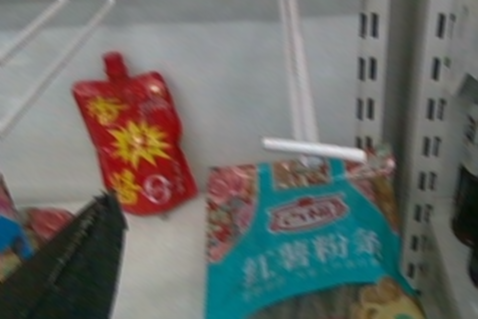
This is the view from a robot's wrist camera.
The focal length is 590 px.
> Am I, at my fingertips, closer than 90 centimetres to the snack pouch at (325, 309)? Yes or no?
yes
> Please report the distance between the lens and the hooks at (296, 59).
33.8 centimetres.
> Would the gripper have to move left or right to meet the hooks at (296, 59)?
My answer: left.
